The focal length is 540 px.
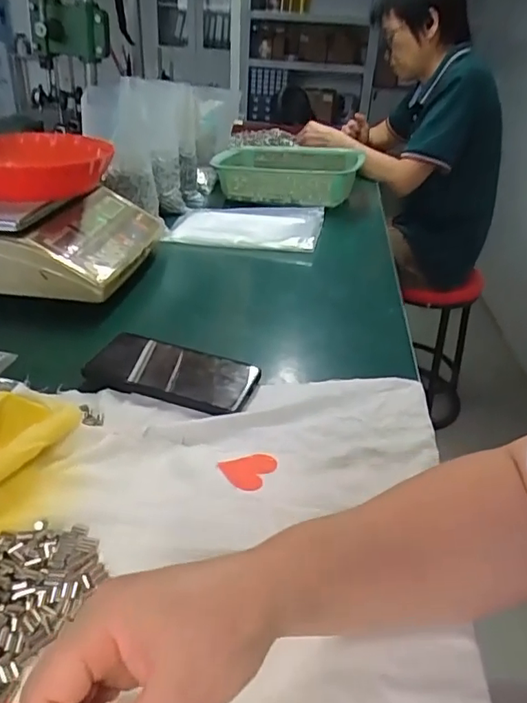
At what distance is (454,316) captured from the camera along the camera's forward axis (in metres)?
1.610

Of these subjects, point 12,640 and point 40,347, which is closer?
point 12,640

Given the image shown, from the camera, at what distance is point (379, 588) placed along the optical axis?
266 mm

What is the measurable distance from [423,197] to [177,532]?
44.08 inches

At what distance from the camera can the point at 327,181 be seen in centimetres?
104.7

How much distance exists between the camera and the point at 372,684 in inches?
11.57

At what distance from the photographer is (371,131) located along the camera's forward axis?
1439 mm

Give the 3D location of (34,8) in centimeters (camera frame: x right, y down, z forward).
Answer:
(-55.0, -82.5, 130.6)

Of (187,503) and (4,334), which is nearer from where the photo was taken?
(187,503)

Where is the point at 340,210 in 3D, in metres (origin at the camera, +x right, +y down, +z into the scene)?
(0.155, -0.285, 1.094)

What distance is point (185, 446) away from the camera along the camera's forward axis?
0.455m

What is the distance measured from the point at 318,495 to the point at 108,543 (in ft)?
0.510

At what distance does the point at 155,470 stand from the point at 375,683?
21.8 cm

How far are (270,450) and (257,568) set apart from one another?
203 millimetres

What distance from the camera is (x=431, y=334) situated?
167.2 centimetres

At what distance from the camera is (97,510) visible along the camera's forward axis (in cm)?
39.1

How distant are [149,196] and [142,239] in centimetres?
16.6

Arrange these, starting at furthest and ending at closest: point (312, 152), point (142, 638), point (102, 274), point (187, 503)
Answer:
1. point (312, 152)
2. point (102, 274)
3. point (187, 503)
4. point (142, 638)

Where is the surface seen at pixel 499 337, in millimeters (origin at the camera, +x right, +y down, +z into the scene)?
(750, -45, 1727)

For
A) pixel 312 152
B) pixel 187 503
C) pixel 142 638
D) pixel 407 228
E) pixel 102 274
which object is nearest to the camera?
pixel 142 638

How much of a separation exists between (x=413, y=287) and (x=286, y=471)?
1.163 m

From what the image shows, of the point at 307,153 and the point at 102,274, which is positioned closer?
the point at 102,274

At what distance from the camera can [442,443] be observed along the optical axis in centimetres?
181.2
